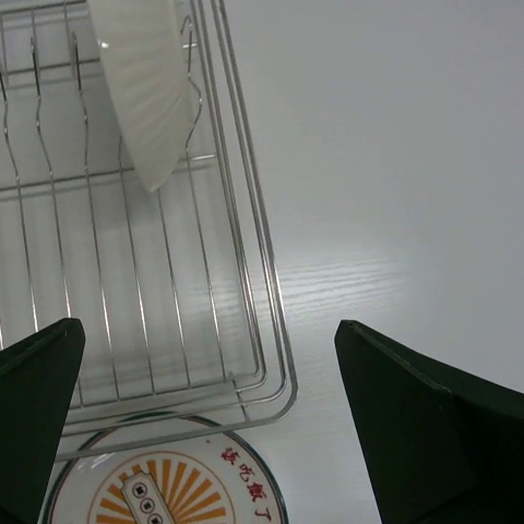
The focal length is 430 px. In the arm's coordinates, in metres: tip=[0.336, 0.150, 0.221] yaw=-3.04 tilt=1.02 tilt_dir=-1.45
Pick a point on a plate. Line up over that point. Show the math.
Plate: pixel (211, 479)
Going straight down, the gripper lands at: (215, 335)
Gap right in the picture ~ -0.003 m
Gap up in the picture ~ -0.120 m
Picture right, in the arm's axes = (cos(yaw), sin(yaw)) = (cos(-3.04), sin(-3.04)) = (-0.995, -0.101)
Picture up, in the arm's axes = (-sin(yaw), cos(yaw)) = (0.101, -0.995)
Move = gap right * picture right + gap up * picture up = -0.003 * (-0.995, -0.101) + (-0.120) * (0.101, -0.995) = (-0.009, 0.120) m
Goal = tip + move = (0.336, 0.150) + (-0.009, 0.120) = (0.327, 0.270) m
Distance to move = sqrt((-0.009)**2 + 0.120**2) = 0.120 m
Lined up before moving (within 0.02 m)? 0.120 >= 0.02, so no
